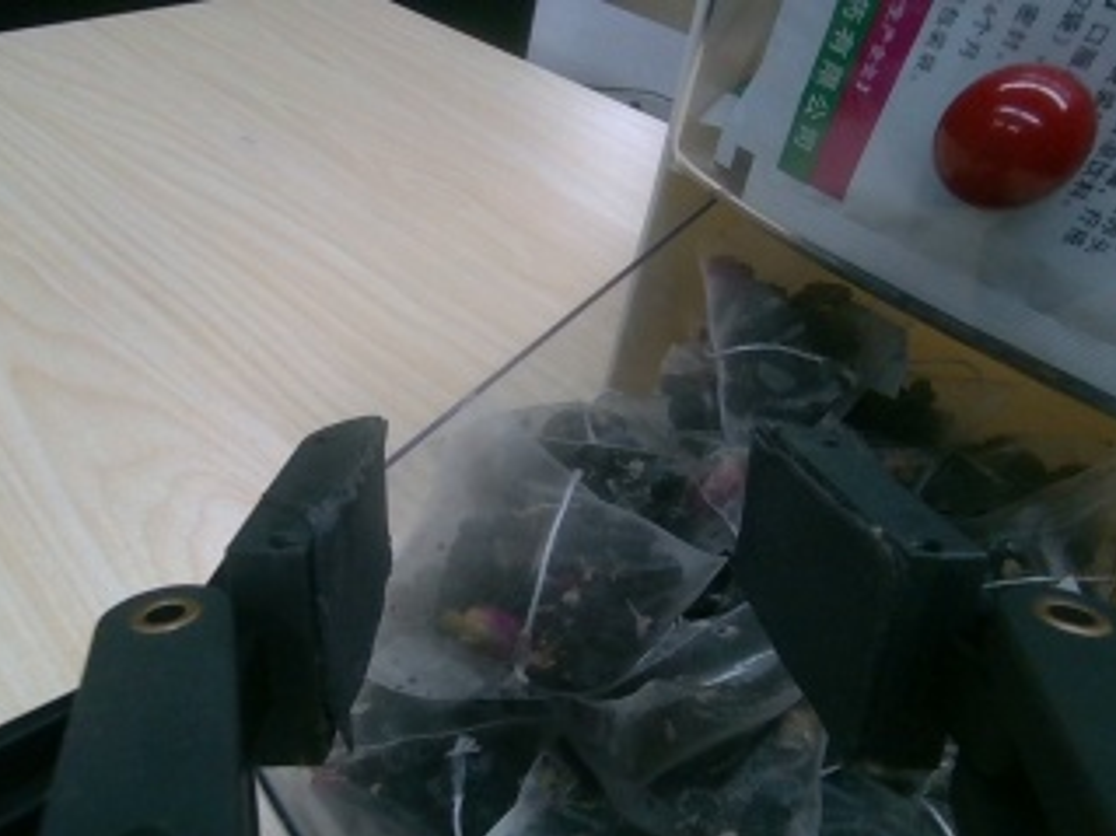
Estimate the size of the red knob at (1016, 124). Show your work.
Actual size: about 1.7 cm
Endpoints: (1016, 64), (1016, 204)
Apparent size = 204 - 64 = 140 px
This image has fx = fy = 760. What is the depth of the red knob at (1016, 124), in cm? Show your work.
Distance = focal length * actual size / apparent size = 760 * 1.7 / 140 = 9.2 cm
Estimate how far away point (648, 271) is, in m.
0.172
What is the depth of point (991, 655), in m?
0.066
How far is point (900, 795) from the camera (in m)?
0.107
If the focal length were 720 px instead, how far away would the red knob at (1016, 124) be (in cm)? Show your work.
Distance = focal length * actual size / apparent size = 720 * 1.7 / 140 = 8.7 cm
